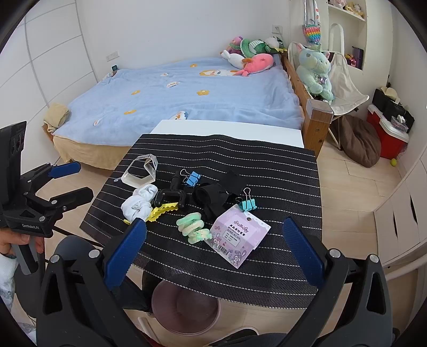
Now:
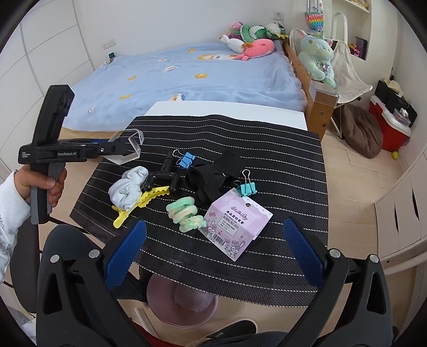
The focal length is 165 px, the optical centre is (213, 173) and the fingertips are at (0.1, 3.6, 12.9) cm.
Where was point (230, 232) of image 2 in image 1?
[233, 243]
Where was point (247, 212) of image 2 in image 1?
[248, 225]
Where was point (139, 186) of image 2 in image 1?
[150, 202]
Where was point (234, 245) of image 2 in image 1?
[236, 255]
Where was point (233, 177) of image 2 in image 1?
[235, 195]
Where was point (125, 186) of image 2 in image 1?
[137, 203]
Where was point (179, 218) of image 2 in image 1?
[188, 231]
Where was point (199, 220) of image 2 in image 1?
[205, 233]
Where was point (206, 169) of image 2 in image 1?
[211, 188]
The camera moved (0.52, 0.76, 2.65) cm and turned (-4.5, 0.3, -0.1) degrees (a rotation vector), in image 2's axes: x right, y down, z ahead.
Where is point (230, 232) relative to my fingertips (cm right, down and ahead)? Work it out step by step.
Match in image 1: (233, 243)
Lens distortion: small
Corrected for the turn = (233, 243) rotated by (4.5, -0.3, 0.1) degrees = (231, 228)
Parallax in y = 228 − 232 = -4 px, too small to triangulate
Depth ≈ 17.5 cm
Right of the camera ≈ 1.9 cm
Down from the camera ≈ 6.6 cm
From the fingertips = (right, down, depth) − fingertips = (1.9, 6.6, 17.5) − (0.1, 3.6, 12.9) = (1.8, 3.0, 4.6) cm
Would closing now pinch that exact spot? no
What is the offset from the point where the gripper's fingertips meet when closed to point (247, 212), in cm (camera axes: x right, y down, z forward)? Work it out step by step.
Match in image 1: (248, 225)
Lens distortion: small
Corrected for the turn = (248, 225) rotated by (4.5, -0.3, 0.1) degrees = (246, 211)
Parallax in x = 246 − 247 = -1 px, too small to triangulate
Depth ≈ 18.7 cm
Right of the camera ≈ 4.0 cm
Down from the camera ≈ 4.6 cm
From the fingertips = (right, down, depth) − fingertips = (4.0, 4.6, 18.7) − (0.1, 3.6, 12.9) = (3.9, 1.0, 5.8) cm
Would closing now pinch that exact spot? no
